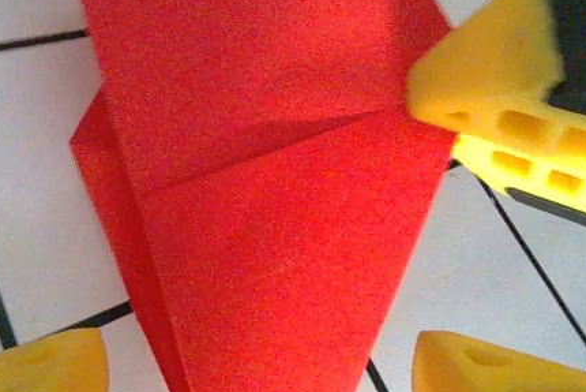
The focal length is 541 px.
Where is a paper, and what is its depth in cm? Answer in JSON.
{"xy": [254, 172], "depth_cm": 13.4}
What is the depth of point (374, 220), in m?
0.129
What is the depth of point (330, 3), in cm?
15.2
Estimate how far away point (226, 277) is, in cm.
12.4
